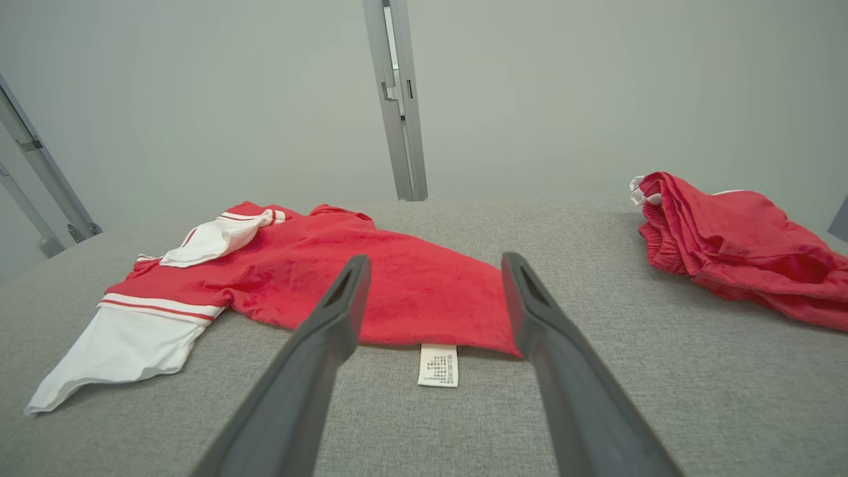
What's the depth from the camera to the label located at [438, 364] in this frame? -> around 22 centimeters
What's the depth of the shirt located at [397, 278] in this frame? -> around 26 centimeters
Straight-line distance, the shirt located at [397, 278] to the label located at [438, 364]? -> around 7 centimeters
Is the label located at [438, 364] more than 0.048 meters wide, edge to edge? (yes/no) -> no
